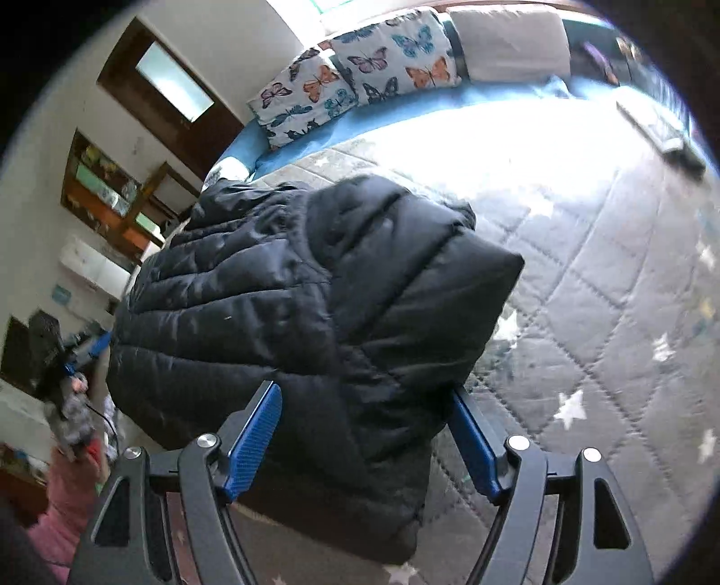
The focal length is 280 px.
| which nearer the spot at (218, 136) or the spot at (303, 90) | spot at (303, 90) |
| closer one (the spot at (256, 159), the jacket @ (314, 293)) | jacket @ (314, 293) |
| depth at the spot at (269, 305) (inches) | 5.4 |
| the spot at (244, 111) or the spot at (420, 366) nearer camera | spot at (420, 366) |
